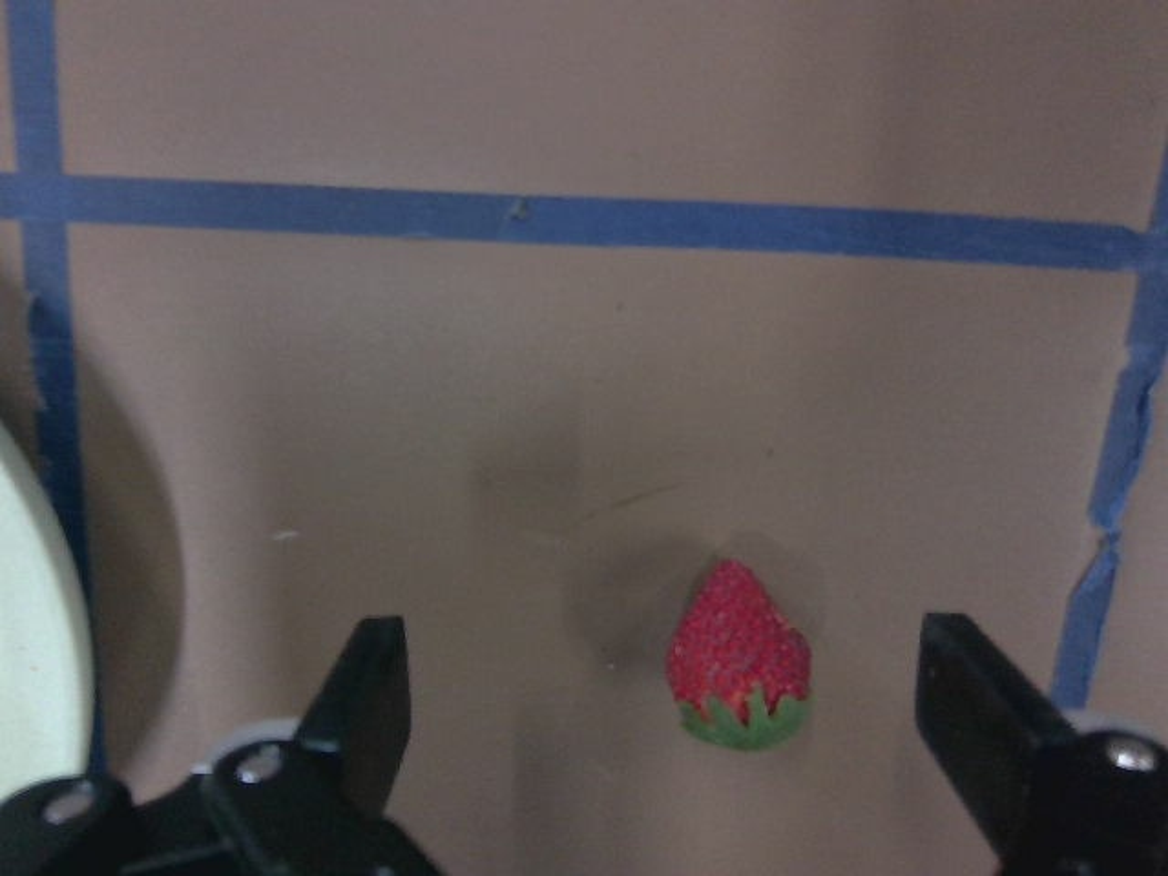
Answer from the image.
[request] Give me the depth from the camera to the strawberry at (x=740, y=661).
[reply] 18.3 centimeters
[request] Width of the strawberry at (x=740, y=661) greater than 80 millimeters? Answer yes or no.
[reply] no
